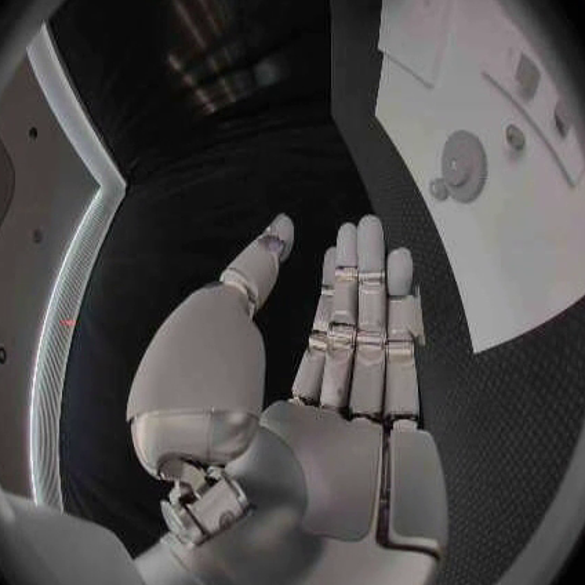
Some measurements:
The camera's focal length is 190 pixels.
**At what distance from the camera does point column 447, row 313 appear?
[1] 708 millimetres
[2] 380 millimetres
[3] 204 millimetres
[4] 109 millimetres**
[3] 204 millimetres

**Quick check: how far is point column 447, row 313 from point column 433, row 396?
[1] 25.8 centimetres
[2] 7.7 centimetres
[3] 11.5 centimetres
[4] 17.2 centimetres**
[3] 11.5 centimetres

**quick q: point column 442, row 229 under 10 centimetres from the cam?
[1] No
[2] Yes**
[1] No

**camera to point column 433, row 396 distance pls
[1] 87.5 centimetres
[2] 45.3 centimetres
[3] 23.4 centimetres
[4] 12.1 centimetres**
[3] 23.4 centimetres

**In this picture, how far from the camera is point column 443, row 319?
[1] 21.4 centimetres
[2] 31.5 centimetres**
[1] 21.4 centimetres

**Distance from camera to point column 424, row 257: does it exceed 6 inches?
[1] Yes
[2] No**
[1] Yes

